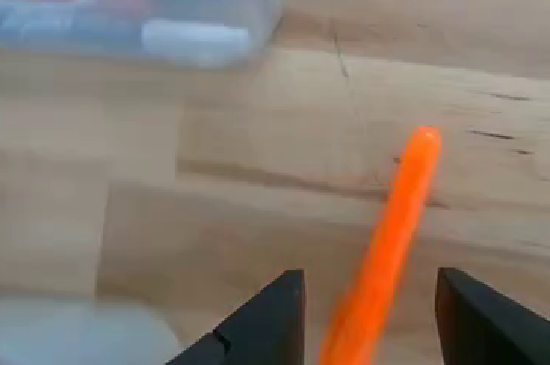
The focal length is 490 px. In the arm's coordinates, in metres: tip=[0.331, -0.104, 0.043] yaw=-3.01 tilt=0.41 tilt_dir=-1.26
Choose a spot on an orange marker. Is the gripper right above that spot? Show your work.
Orange marker: pixel (380, 267)
Where the gripper would land: (375, 268)
Gap right in the image ≈ 0.001 m
Gap up in the image ≈ 0.001 m
Image right, in the arm's axes = (cos(yaw), sin(yaw)) = (cos(-3.01), sin(-3.01)) = (-0.991, -0.131)
Image up, in the arm's axes = (-sin(yaw), cos(yaw)) = (0.131, -0.991)
Move = gap right * image right + gap up * image up = 0.001 * (-0.991, -0.131) + 0.001 * (0.131, -0.991) = (-0.001, -0.001) m
New position = tip + move = (0.331, -0.104) + (-0.001, -0.001) = (0.330, -0.105) m
Distance to move = sqrt((-0.001)^2 + (-0.001)^2) = 0.001 m
Lined up (within 0.02 m)? 0.001 < 0.02, so yes
